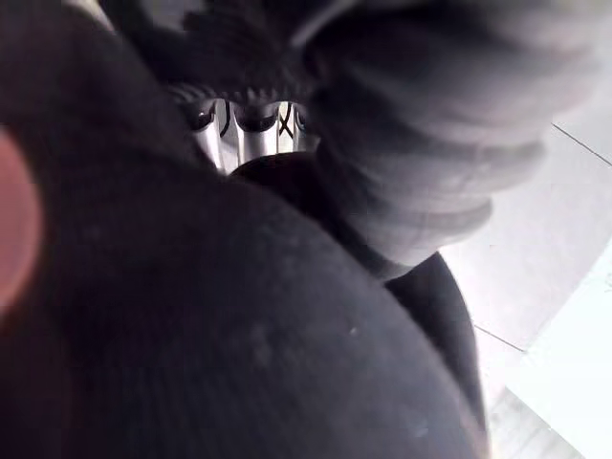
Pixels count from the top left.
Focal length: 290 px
[request] What distance is the spot at pixel <536, 131> from the camera at?
A: 38 millimetres
B: 69 millimetres
[reply] B
[request] What's the distance from my viewpoint to the spot at pixel <314, 85>?
A: 38 millimetres
B: 69 millimetres
[reply] B
[request] Report the depth value at the spot at pixel <93, 29>.
A: 129 millimetres
B: 76 millimetres
[reply] B
[request] Say how far the spot at pixel <317, 86> is from the spot at pixel <93, 29>.
A: 19 millimetres
B: 35 millimetres
C: 64 millimetres
[reply] C
[request] Can you estimate how far the spot at pixel <314, 85> is from the spot at pixel <319, 62>?
[reply] 5 millimetres.
[request] what is distance of the spot at pixel <314, 25> to the camera
A: 60 millimetres
B: 35 millimetres
[reply] A
[request] Give the 3D distance separating the spot at pixel <314, 25> and the spot at pixel <536, 131>.
A: 152 millimetres
B: 35 millimetres
C: 57 millimetres
D: 93 millimetres
[reply] C
[request] From the camera, how far is the spot at pixel <473, 86>?
A: 9 millimetres
B: 35 millimetres
C: 18 millimetres
D: 67 millimetres
[reply] D
